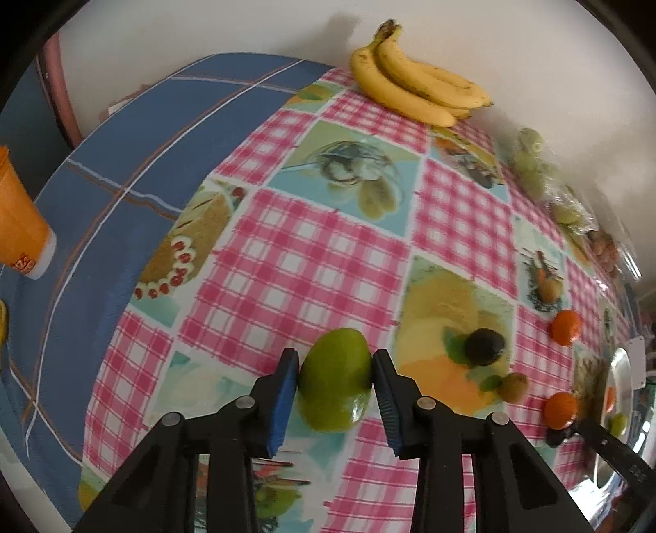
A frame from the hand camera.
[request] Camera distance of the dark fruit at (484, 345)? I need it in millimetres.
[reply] approx. 145 mm
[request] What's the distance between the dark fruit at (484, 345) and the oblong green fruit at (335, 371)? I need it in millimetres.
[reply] approx. 110 mm
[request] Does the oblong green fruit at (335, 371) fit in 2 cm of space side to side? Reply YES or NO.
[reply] NO
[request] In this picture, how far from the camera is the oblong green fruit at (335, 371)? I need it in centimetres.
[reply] approx. 10.0 cm
